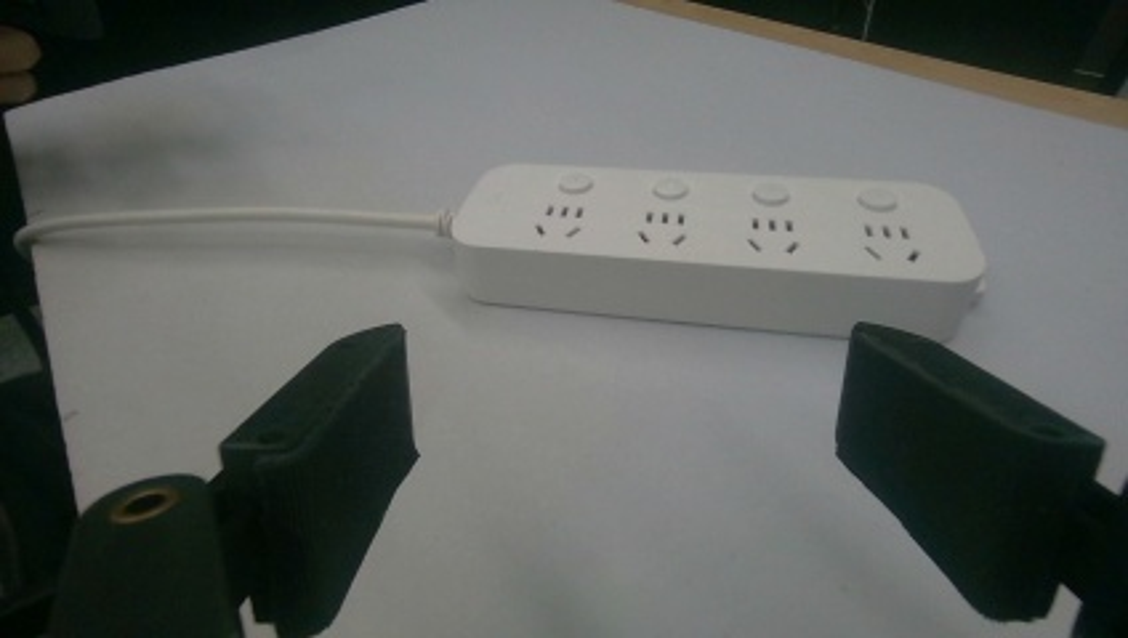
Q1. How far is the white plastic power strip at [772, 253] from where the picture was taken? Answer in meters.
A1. approximately 0.208 m

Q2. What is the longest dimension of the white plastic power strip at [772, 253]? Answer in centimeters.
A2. approximately 19.0 cm

